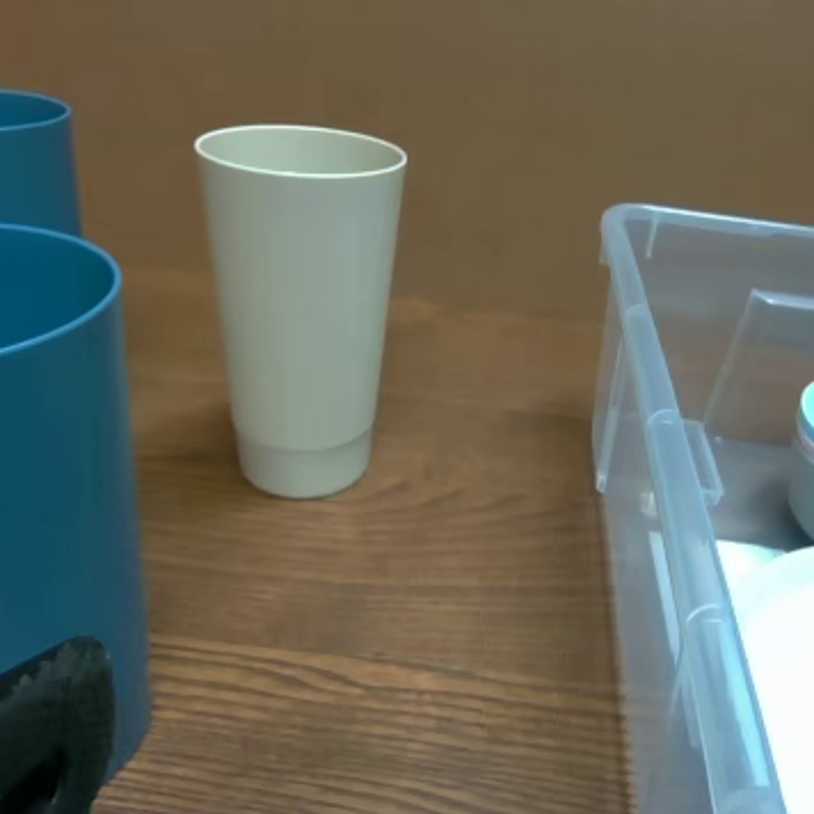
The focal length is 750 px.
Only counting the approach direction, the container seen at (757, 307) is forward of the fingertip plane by 339 mm.
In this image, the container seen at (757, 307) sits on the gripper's right.
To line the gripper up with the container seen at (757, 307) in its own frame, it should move 158 mm right and 61 mm down.
